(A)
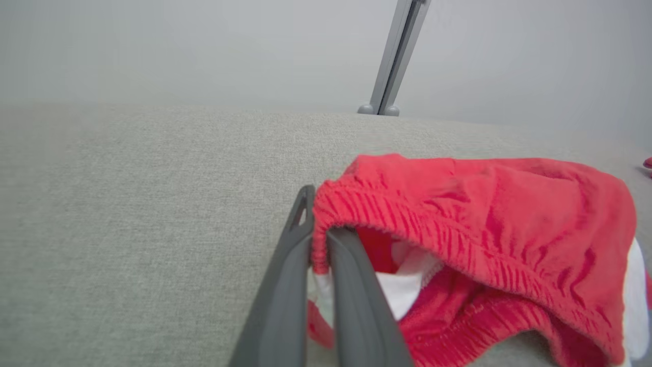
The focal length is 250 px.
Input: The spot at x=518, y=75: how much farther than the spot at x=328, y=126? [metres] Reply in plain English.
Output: Close to 0.311 meters.
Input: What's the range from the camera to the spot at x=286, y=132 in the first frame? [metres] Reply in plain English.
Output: Depth: 0.284 meters.
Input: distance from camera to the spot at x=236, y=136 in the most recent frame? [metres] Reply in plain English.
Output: About 0.266 meters from the camera.
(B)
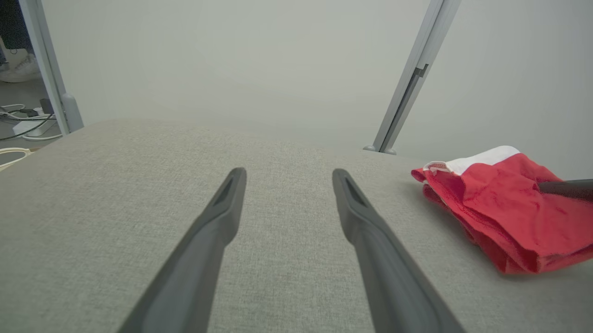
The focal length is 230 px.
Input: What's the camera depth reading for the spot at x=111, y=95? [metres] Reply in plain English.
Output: 0.697 meters or so.
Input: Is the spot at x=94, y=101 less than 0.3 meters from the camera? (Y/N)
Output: N.
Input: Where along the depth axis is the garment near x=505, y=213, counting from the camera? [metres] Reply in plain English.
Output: Its depth is about 0.225 meters.
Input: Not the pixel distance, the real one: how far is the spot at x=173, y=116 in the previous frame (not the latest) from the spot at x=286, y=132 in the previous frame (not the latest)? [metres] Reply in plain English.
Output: Approximately 0.135 meters.
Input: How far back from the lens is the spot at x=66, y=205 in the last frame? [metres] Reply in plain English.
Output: Close to 0.212 meters.
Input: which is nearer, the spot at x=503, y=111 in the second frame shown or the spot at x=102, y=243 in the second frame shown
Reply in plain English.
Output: The spot at x=102, y=243 in the second frame shown is the nearer one.
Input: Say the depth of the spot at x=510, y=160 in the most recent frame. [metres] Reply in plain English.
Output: 0.290 meters, roughly.
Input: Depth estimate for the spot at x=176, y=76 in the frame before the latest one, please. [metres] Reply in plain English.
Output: Around 0.559 meters.
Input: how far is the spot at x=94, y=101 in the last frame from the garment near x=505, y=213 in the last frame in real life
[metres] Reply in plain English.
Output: The distance is about 1.018 meters.
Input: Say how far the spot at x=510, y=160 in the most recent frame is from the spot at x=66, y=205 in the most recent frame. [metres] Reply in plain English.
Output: approx 0.513 meters
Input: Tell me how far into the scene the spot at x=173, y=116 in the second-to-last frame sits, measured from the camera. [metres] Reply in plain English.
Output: It's about 0.290 meters away.
